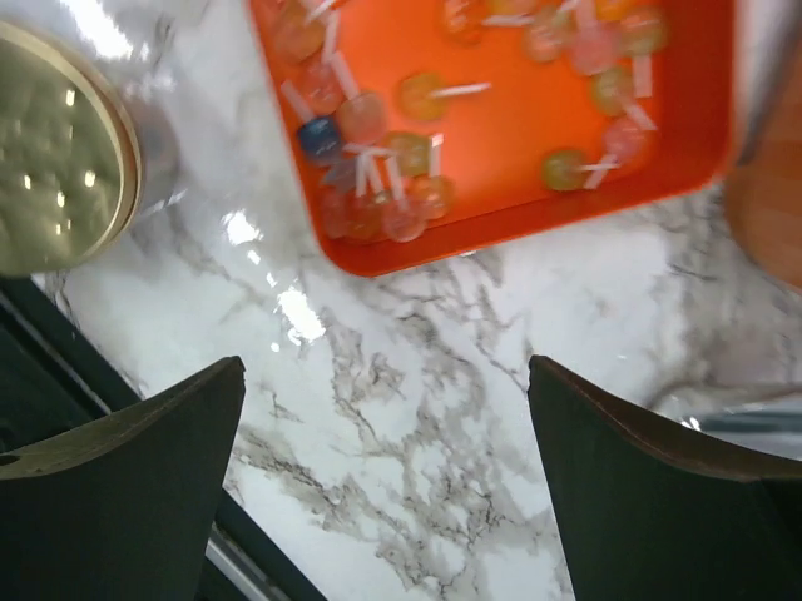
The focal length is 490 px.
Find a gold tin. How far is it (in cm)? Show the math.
Position in the image: (70, 162)
Opposite edges: (71, 51), (71, 266)
Size in the image = 266 − 51 = 215 px
Real size ≈ 7.1 cm
Distance = focal length × real size / size in the image = 490 × 7.1 / 215 = 16.2 cm
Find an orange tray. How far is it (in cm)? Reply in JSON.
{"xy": [535, 112], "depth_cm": 24.5}
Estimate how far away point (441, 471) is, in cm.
32.2
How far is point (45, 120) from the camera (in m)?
0.16
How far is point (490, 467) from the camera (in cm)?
32.7
